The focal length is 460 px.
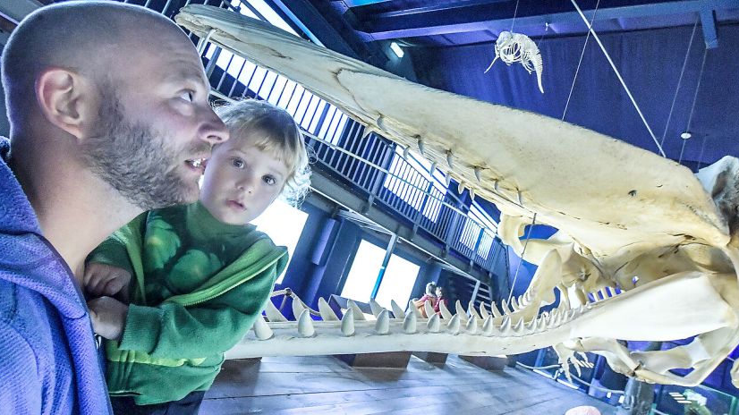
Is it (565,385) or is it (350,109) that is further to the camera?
(565,385)

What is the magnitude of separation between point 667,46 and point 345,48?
15.3 ft

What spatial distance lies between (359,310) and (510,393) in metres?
6.35

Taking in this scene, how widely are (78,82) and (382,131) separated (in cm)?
80

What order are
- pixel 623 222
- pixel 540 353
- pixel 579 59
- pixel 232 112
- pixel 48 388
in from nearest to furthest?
pixel 48 388 → pixel 232 112 → pixel 623 222 → pixel 579 59 → pixel 540 353

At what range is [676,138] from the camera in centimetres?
660

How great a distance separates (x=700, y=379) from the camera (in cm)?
257

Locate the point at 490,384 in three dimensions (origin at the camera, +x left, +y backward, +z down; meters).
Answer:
(-1.87, -7.17, 2.73)

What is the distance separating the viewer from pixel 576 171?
1291 mm

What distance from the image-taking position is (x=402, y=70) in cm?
873

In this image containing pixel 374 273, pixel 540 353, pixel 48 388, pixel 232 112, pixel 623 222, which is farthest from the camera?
pixel 540 353

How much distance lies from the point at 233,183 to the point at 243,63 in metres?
4.70

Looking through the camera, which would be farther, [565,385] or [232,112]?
[565,385]

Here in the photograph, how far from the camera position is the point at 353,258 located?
8.86m

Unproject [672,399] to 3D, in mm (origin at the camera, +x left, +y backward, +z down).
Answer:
(-5408, -8312, 3428)

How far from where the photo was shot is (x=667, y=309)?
216 centimetres

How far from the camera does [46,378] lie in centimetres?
52

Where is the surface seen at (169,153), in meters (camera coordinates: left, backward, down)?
(0.29, -0.66, -0.08)

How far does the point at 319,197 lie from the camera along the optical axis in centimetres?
798

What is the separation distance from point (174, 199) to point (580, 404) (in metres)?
8.96

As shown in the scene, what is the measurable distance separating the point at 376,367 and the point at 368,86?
4.57 meters

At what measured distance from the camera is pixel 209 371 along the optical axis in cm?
103

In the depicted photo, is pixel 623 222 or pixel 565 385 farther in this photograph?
pixel 565 385
